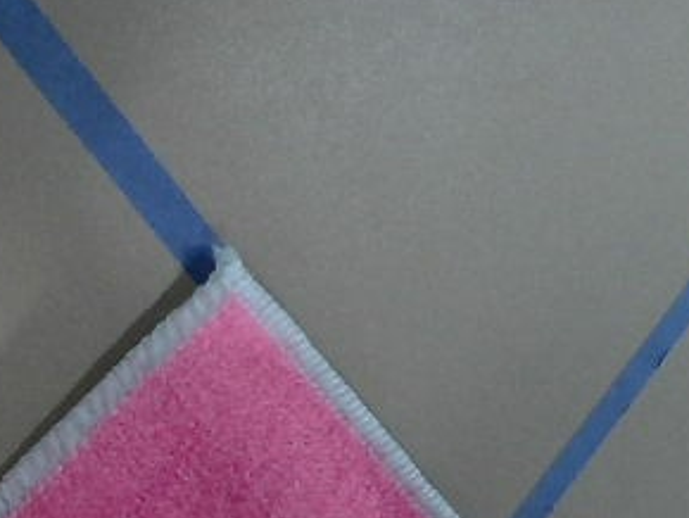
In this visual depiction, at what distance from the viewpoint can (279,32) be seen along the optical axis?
239mm

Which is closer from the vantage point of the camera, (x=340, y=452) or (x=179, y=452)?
(x=179, y=452)

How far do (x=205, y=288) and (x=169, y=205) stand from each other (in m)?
0.02

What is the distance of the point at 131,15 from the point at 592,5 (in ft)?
0.42

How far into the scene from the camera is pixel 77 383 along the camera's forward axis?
0.23 meters

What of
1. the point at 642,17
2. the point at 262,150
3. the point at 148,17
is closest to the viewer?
the point at 148,17

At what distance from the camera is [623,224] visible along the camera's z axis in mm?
309

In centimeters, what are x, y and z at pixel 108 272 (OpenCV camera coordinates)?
(-4.9, 0.3, 22.5)

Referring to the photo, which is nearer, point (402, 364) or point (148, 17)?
point (148, 17)

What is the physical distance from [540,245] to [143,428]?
11.7cm

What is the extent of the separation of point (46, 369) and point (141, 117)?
5.5cm

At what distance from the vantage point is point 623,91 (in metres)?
0.30

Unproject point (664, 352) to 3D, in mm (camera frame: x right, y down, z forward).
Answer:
(88, 26, 325)

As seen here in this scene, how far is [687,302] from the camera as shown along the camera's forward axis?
0.33 m

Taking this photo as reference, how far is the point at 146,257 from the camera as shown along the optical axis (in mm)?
230

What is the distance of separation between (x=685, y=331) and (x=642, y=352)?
0.02 m

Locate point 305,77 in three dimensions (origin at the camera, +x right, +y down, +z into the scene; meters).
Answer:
(-0.009, -0.040, 0.245)

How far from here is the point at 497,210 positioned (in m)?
0.28

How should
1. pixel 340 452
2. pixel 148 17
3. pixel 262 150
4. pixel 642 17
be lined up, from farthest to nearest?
pixel 642 17 → pixel 340 452 → pixel 262 150 → pixel 148 17

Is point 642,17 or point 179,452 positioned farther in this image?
point 642,17

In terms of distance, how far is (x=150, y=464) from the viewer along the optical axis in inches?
9.24

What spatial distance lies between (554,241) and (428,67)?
0.06 meters

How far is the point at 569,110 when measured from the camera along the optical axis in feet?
0.95
